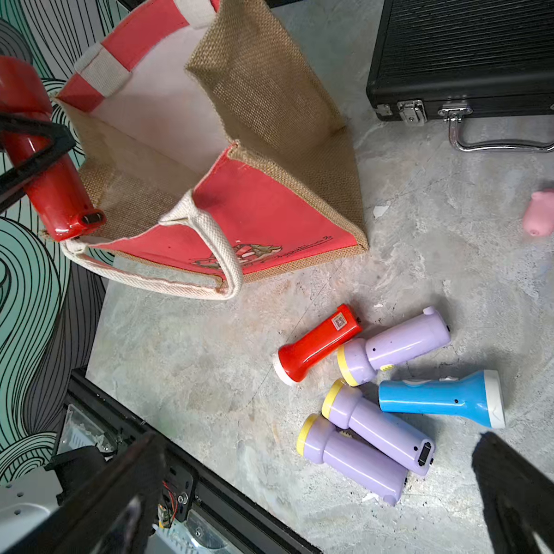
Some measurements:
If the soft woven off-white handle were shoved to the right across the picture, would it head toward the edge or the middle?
the middle
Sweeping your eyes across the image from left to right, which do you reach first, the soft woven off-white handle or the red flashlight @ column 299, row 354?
the soft woven off-white handle
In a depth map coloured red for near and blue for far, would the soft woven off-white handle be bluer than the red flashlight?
no
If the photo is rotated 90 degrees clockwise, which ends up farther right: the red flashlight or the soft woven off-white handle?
the soft woven off-white handle
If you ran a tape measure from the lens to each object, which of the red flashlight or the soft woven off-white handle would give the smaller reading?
the soft woven off-white handle
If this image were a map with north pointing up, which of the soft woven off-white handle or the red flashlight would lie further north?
the soft woven off-white handle
